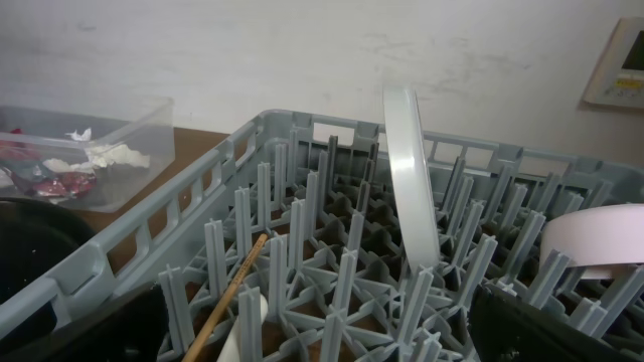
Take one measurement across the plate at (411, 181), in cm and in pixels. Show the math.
Physical size ≈ 2.7 cm
Opposite edges: (392, 180), (429, 174)
Size in the image = sqrt((429 - 392)^2 + (180 - 174)^2) = 37 px
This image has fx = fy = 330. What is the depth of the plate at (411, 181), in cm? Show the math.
Distance from the camera = focal length * physical size / size in the image = 330 * 2.7 / 37 = 24.1 cm
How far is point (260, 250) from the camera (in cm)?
33.0
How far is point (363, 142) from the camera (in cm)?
47.8
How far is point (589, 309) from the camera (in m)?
0.21
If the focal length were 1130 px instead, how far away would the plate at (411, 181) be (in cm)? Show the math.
Distance from the camera = focal length * physical size / size in the image = 1130 * 2.7 / 37 = 82.5 cm
